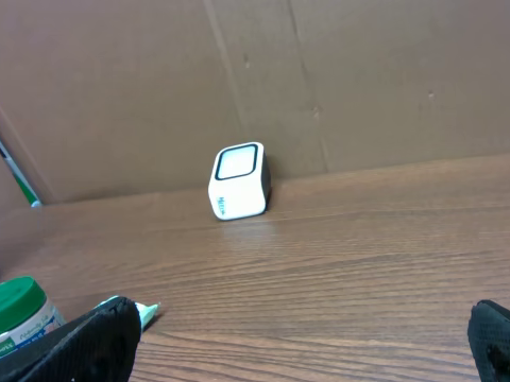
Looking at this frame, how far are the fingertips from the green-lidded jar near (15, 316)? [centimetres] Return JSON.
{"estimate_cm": 37.6}
